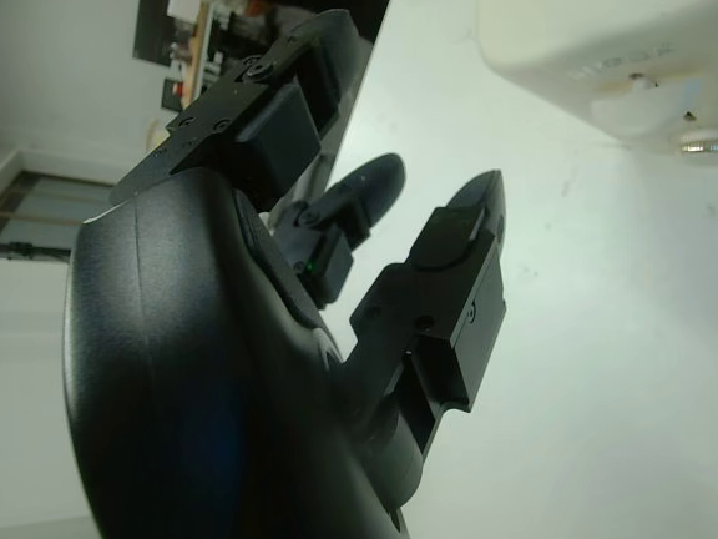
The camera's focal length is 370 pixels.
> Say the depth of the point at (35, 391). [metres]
About 2.04 metres.
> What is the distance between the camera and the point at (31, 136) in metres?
About 3.40 metres.
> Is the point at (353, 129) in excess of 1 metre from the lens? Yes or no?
No.
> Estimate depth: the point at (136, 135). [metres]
About 3.49 metres.
